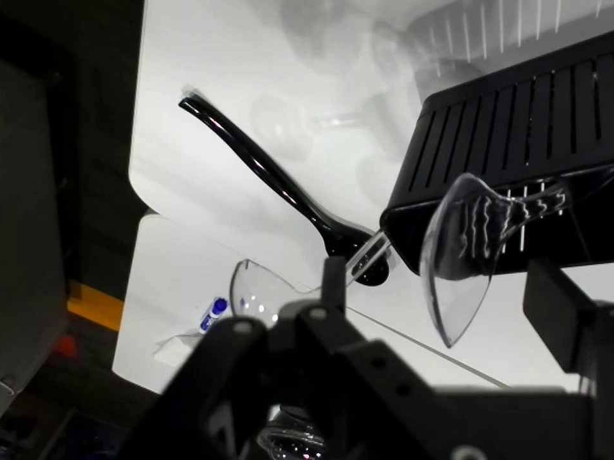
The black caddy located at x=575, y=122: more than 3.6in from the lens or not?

yes

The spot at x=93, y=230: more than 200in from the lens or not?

no

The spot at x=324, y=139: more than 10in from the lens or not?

yes

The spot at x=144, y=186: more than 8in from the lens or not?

yes

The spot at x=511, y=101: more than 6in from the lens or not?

yes

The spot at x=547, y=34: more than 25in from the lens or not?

no

